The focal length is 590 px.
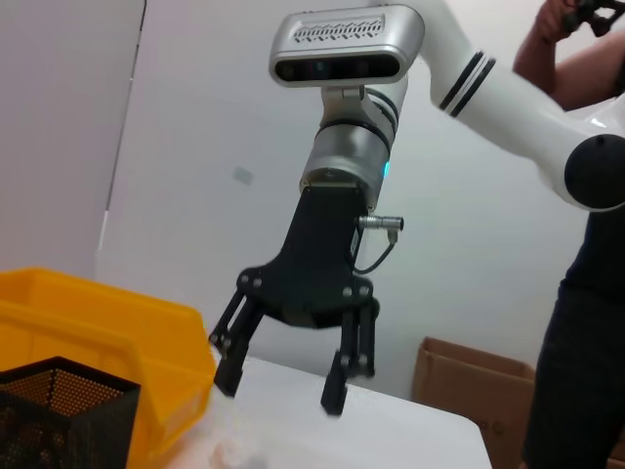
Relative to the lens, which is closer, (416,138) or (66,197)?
(66,197)

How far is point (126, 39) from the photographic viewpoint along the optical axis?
2.870 ft

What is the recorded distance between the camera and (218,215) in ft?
2.97

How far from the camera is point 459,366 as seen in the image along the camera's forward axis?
8.121ft

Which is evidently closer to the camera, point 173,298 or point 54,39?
point 54,39

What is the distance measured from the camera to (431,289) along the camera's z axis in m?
2.68

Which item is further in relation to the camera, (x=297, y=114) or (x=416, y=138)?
(x=416, y=138)

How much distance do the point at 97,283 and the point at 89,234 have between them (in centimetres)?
29.1

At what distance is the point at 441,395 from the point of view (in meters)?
2.50

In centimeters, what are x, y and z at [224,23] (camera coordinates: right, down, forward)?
(-12.2, -31.8, 89.2)

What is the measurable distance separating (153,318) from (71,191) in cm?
30.5

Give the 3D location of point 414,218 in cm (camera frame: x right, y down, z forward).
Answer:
(48.7, -8.5, 267.3)

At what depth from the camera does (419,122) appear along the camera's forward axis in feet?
8.70

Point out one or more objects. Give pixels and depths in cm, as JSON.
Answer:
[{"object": "trash can", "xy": [118, 342], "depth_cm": 46.7}]

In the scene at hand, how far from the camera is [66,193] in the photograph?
31.63 inches

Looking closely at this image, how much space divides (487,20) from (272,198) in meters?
2.00

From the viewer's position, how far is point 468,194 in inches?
104.21

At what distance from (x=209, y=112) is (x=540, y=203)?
2.09 m
